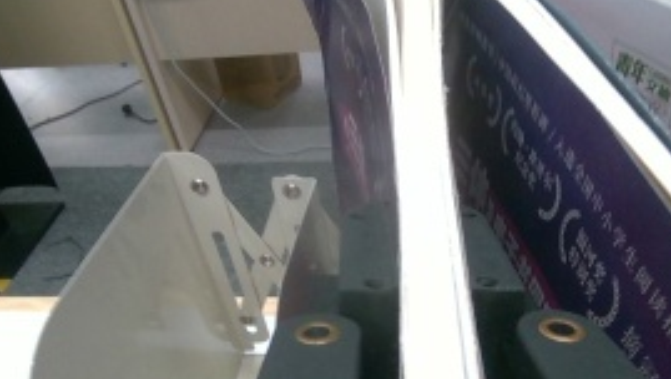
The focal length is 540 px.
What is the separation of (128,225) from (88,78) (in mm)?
2343

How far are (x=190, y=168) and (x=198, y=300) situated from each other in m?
0.082

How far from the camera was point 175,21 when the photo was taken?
60.35 inches

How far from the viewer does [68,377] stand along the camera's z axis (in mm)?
204

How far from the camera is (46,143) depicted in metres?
1.984

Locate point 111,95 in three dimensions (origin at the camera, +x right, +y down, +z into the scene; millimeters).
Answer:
(-887, -370, 2199)

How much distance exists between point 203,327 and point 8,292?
1.292 metres

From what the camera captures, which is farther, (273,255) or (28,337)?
(28,337)

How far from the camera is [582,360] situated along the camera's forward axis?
0.062 meters

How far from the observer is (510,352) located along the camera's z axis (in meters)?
0.070

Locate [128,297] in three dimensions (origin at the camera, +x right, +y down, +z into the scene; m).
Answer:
(-0.092, 0.048, 0.243)

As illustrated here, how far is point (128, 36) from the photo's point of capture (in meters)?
1.558

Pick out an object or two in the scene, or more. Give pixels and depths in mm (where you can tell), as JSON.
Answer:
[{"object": "white bookend", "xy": [143, 305], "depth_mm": 255}, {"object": "upright purple book", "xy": [530, 195]}]

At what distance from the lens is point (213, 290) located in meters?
0.331

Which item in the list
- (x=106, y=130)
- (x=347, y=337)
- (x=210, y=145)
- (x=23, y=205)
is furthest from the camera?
(x=106, y=130)

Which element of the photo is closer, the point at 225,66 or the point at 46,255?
the point at 46,255

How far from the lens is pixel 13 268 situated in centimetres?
142.9
